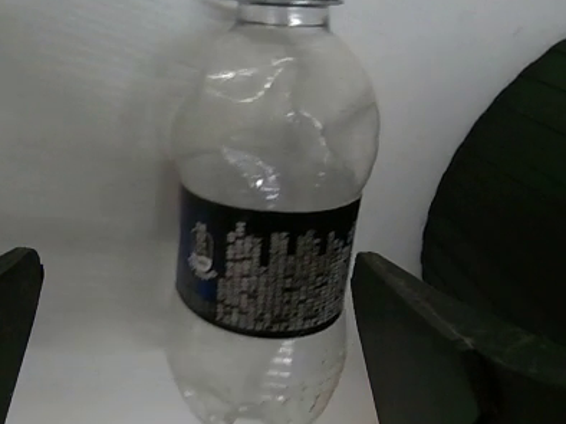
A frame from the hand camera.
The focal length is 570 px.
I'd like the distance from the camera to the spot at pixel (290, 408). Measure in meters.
It's about 0.181 meters away.
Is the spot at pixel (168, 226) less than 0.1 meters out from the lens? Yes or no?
No.
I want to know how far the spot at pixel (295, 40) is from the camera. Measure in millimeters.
Roughly 153 millimeters.
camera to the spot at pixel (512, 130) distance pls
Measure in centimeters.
That's 22.3 centimeters.
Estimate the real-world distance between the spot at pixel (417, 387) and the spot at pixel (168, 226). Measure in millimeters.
It's about 124 millimeters.
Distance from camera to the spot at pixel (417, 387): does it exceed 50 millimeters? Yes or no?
Yes.
